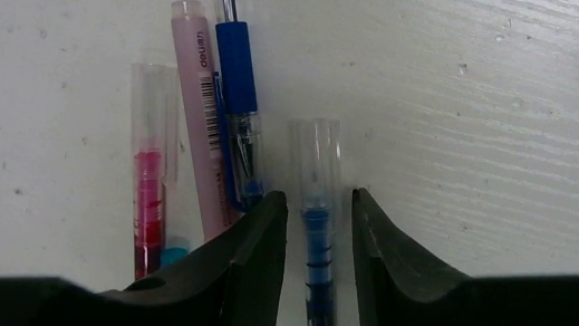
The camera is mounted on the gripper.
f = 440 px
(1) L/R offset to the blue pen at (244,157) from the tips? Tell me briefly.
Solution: About 25 mm to the left, I think.
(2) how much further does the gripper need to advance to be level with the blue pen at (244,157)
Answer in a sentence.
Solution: I'd say 10 mm.
